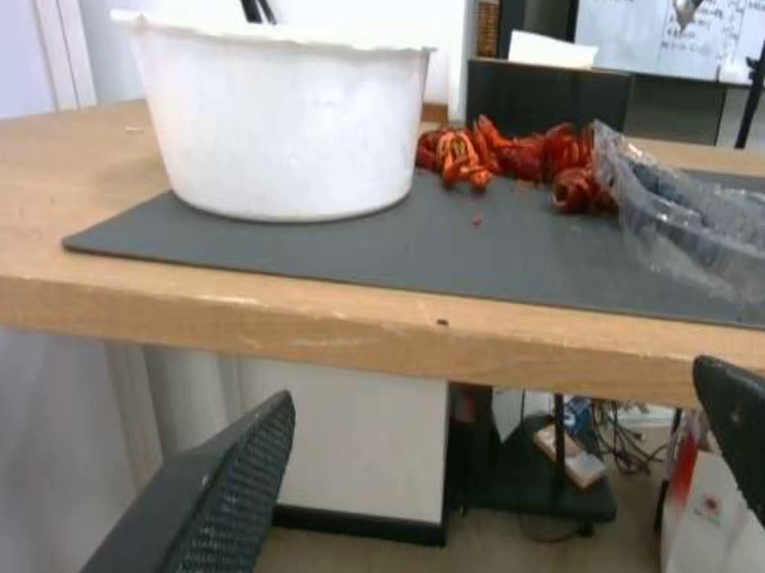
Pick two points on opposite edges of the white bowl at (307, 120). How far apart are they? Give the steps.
Actual size ≈ 18.6 cm
Edges: (149, 111), (420, 128)
Size in pixels = √((420 - 149)² + (128 - 111)²) = 272 px
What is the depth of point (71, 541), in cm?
93.7
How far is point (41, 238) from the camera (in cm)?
28.5
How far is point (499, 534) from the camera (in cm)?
122.4
